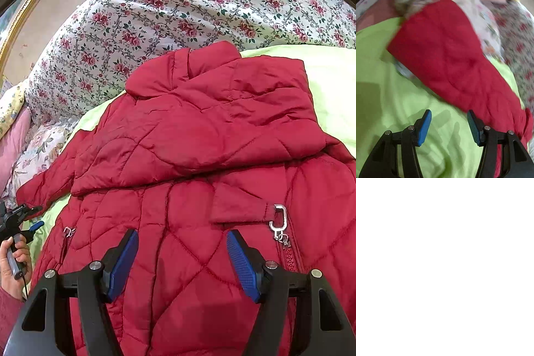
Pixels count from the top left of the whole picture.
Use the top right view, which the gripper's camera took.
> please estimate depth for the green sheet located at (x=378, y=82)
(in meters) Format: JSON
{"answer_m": 0.087}
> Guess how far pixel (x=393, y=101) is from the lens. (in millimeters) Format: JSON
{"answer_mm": 95}
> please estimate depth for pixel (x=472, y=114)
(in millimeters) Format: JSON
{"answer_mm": 101}
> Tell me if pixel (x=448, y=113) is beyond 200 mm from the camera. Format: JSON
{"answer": false}
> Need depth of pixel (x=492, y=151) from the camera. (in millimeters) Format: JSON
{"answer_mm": 43}
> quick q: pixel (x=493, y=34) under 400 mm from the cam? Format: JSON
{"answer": true}
